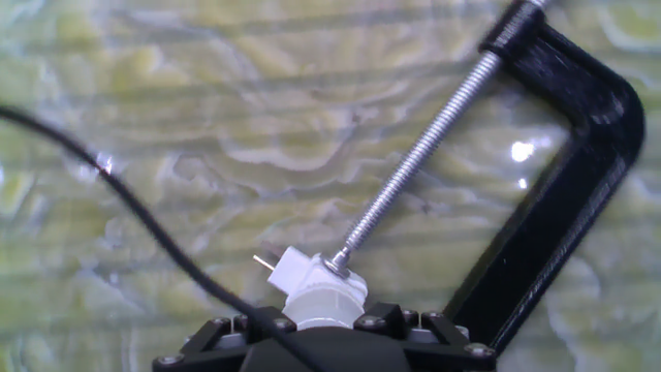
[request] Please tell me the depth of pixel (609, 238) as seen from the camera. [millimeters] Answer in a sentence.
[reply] Looking through the camera, pixel (609, 238) is about 318 mm away.
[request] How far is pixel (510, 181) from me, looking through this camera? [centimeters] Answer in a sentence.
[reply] Pixel (510, 181) is at a depth of 32.1 cm.
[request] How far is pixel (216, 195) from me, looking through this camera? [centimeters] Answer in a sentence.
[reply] In this image, the depth of pixel (216, 195) is roughly 32.8 cm.
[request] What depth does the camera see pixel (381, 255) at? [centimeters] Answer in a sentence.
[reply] Pixel (381, 255) lies at roughly 32.5 cm from the camera.
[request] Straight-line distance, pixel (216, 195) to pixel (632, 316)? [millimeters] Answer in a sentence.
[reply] The distance from pixel (216, 195) to pixel (632, 316) is 297 mm.
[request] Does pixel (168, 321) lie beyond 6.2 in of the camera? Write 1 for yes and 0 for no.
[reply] 1
